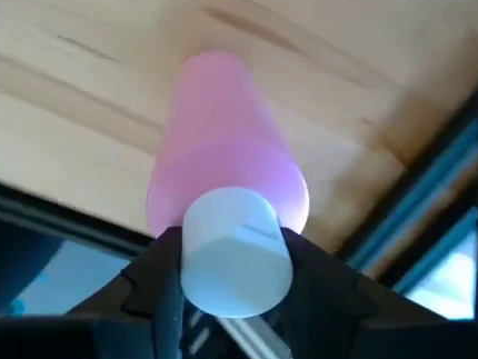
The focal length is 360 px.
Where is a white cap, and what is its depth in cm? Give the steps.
Pixel: (232, 251)
Opposite edges: (235, 318), (240, 188)
Size in the image = sqrt((240 - 235)**2 + (318 - 188)**2) = 130 px
Real size ~ 3.2 cm
Distance = focal length * real size / size in the image = 360 * 3.2 / 130 = 8.9 cm
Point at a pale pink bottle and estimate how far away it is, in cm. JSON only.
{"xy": [222, 151], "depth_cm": 10.4}
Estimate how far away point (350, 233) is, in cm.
30.0
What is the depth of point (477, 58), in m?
0.230
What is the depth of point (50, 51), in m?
0.221
